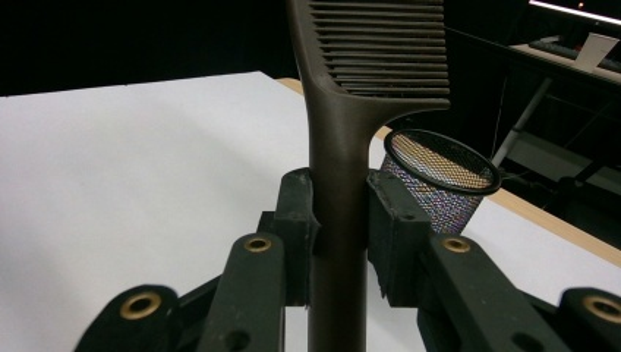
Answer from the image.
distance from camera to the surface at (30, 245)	22 centimeters
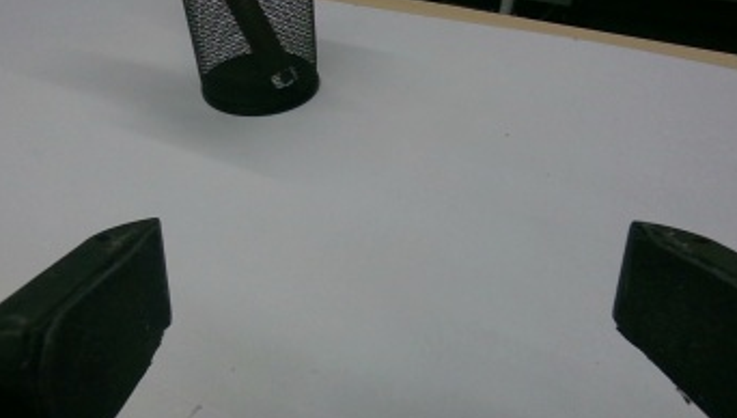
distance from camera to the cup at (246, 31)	26 centimeters
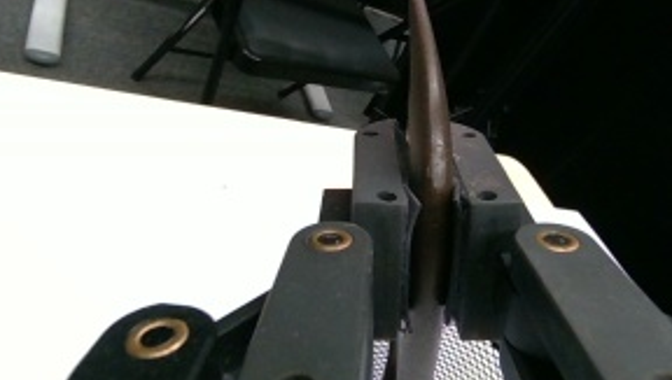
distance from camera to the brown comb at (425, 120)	9 centimeters
